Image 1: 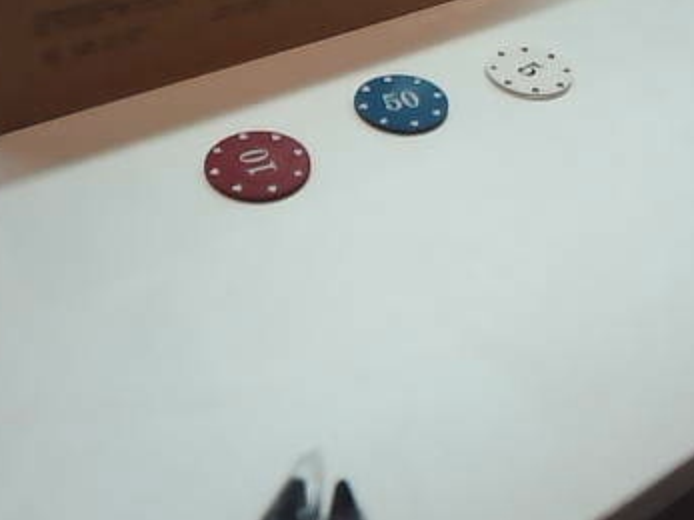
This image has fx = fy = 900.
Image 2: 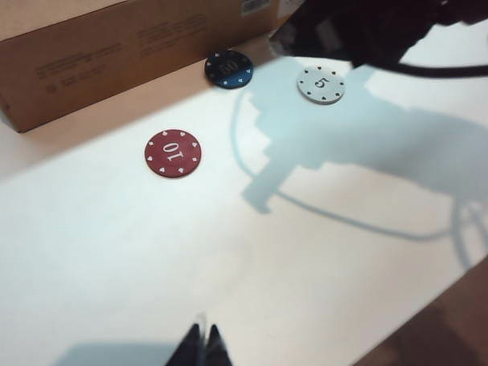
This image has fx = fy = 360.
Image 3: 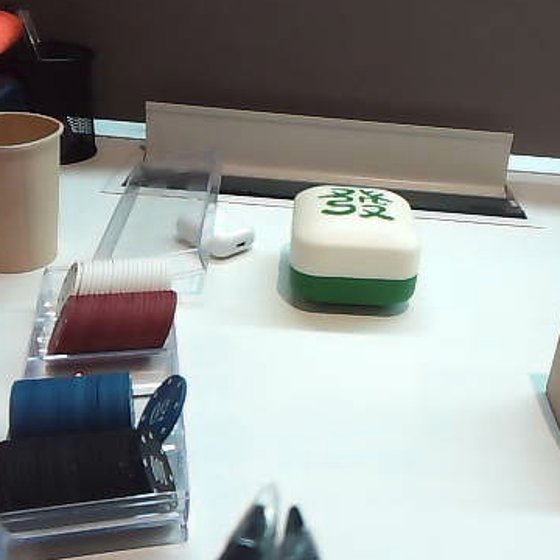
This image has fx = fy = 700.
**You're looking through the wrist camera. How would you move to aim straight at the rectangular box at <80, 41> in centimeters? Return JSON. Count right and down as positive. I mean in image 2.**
{"right_cm": -8.9, "down_cm": -5.2}

